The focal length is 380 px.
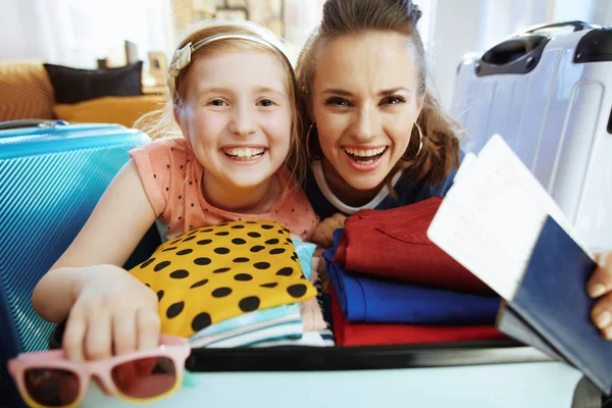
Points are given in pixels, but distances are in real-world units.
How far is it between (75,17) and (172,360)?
2.76 metres

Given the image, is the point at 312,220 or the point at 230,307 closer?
the point at 230,307

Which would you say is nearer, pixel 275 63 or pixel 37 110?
pixel 275 63

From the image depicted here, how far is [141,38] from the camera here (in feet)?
7.87

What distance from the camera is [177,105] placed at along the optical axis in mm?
692

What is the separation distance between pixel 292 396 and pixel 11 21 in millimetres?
2978

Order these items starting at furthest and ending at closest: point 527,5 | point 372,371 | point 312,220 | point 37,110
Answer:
point 37,110 → point 527,5 → point 312,220 → point 372,371

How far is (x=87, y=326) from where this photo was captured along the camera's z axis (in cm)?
32

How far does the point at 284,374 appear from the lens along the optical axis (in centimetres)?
32

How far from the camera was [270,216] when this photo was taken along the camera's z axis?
0.72 metres

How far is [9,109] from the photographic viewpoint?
190 cm

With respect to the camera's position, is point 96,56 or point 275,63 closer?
point 275,63

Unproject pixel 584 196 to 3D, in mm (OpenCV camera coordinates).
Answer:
(514, -14, 701)

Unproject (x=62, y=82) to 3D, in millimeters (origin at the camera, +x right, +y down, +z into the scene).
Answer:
(-1288, -645, 2014)

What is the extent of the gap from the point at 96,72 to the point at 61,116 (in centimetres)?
30

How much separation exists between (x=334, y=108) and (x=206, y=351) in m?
0.47

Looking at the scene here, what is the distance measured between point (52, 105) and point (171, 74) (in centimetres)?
184

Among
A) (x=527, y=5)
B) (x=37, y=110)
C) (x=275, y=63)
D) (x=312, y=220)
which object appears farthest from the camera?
(x=37, y=110)

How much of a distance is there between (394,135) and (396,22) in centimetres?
19

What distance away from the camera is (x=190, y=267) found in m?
0.44

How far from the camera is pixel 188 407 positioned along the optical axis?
32 cm

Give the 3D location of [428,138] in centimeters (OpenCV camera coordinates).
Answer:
(26, -14, 80)

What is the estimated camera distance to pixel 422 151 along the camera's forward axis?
788 mm
